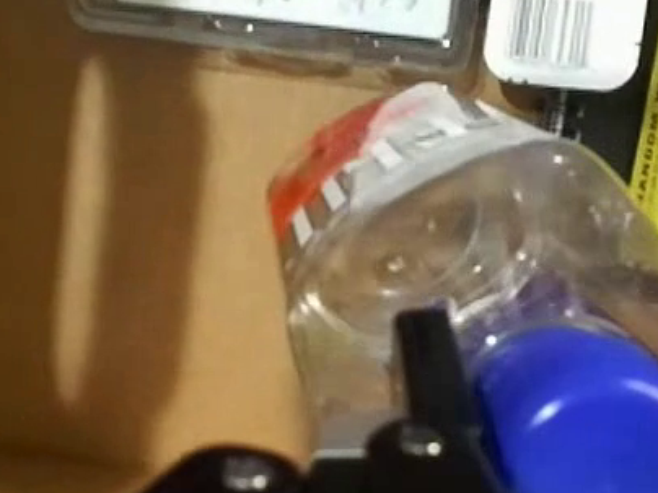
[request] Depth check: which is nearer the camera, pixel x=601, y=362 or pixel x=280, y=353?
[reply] pixel x=601, y=362
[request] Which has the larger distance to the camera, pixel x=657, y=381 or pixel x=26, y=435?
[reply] pixel x=26, y=435
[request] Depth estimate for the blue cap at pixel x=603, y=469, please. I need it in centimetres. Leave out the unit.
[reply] 15.2
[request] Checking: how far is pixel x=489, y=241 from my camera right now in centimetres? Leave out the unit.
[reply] 19.5
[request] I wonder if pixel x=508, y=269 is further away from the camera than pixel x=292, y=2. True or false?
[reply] False.
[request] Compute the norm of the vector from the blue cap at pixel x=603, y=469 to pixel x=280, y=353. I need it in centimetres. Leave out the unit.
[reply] 25.7
